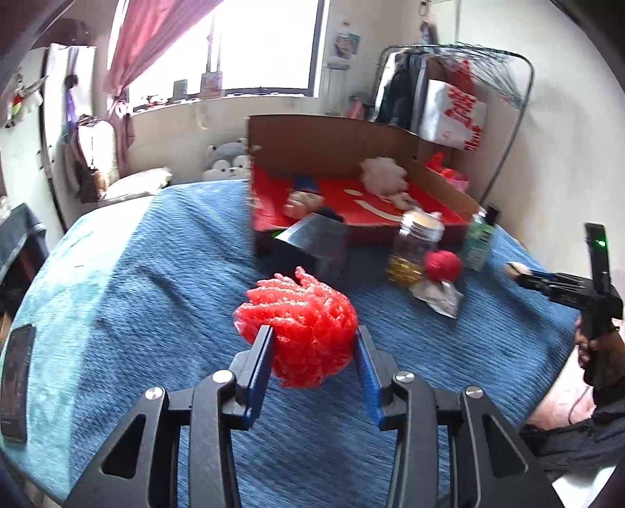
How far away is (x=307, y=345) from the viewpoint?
10.4cm

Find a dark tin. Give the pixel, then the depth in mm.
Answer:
(316, 242), 191 mm

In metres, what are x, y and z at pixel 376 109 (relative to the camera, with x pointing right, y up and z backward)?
(0.334, 0.849, -1.017)

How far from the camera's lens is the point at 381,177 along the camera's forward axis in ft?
1.43

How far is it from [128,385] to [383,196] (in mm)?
487

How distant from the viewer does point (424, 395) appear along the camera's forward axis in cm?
6.4

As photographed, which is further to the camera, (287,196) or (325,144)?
(325,144)

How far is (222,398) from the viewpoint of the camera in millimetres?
67

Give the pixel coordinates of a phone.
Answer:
(16, 381)

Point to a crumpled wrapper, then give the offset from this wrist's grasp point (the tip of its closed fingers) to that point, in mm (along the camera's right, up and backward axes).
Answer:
(438, 295), offset (138, 8, -108)

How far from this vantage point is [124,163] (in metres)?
1.31

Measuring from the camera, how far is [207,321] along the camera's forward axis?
0.19 m

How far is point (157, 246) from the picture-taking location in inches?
10.40

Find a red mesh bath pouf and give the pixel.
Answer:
(299, 324)

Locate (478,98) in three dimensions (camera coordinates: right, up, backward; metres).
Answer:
(0.848, 0.887, -0.760)

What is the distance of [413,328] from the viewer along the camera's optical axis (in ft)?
0.70

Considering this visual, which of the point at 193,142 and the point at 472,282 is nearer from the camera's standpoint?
the point at 472,282

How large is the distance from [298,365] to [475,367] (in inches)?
7.27

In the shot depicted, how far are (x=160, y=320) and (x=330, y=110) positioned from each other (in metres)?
1.89

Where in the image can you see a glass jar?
(414, 246)

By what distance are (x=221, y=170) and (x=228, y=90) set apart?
679mm

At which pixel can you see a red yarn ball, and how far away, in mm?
[443,266], 251 mm
